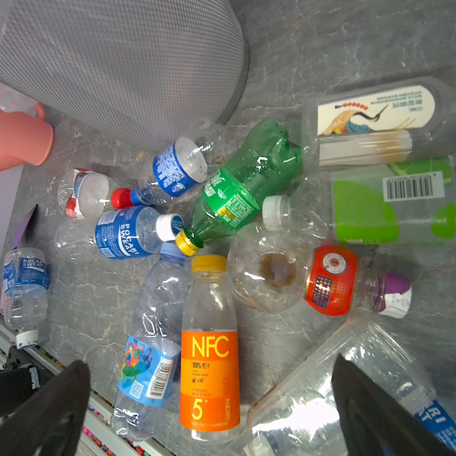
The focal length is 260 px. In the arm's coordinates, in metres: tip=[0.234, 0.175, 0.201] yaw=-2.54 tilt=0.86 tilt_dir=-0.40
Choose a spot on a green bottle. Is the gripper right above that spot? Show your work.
Green bottle: pixel (265, 164)
Spot straight below the gripper: (311, 320)
Gap right in the picture ≈ -0.021 m
Gap up in the picture ≈ 0.138 m
Picture right, in the arm's axes = (cos(yaw), sin(yaw)) = (cos(-2.54), sin(-2.54)) = (-0.824, -0.566)
Picture up, in the arm's axes = (-sin(yaw), cos(yaw)) = (0.566, -0.824)
Move = gap right × picture right + gap up × picture up = -0.021 × (-0.824, -0.566) + 0.138 × (0.566, -0.824) = (0.095, -0.102) m
Target = tip + move = (0.234, 0.175) + (0.095, -0.102) = (0.329, 0.073) m
Distance to move = √(0.095² + (-0.102)²) = 0.139 m
Lined up (within 0.02 m)? 0.139 ≥ 0.02, so no
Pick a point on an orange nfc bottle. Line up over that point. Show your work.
Orange nfc bottle: pixel (210, 385)
Spot straight below the gripper: (311, 320)
Gap right in the picture ≈ -0.080 m
Gap up in the picture ≈ -0.051 m
Picture right, in the arm's axes = (cos(yaw), sin(yaw)) = (cos(-2.54), sin(-2.54)) = (-0.824, -0.566)
Picture up, in the arm's axes = (-sin(yaw), cos(yaw)) = (0.566, -0.824)
Move = gap right × picture right + gap up × picture up = -0.080 × (-0.824, -0.566) + (-0.051) × (0.566, -0.824) = (0.037, 0.087) m
Target = tip + move = (0.234, 0.175) + (0.037, 0.087) = (0.271, 0.262) m
Distance to move = √(0.037² + 0.087²) = 0.095 m
Lined up to begin with (within 0.02 m)? 0.095 ≥ 0.02, so no
